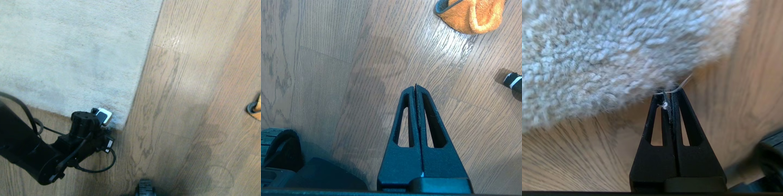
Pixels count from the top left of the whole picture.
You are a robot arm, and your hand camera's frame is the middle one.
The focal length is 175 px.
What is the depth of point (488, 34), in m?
0.381
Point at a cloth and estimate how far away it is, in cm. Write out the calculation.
Location: (470, 14)
Edges: (439, 17), (502, 17)
Span in pixels = 502 - 439 = 63 px
True span: about 11.8 cm
Distance from the camera = focal length * true span / span in pixels = 175 * 11.8 / 63 = 32.8 cm
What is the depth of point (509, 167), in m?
0.509
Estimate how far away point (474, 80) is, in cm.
41.7
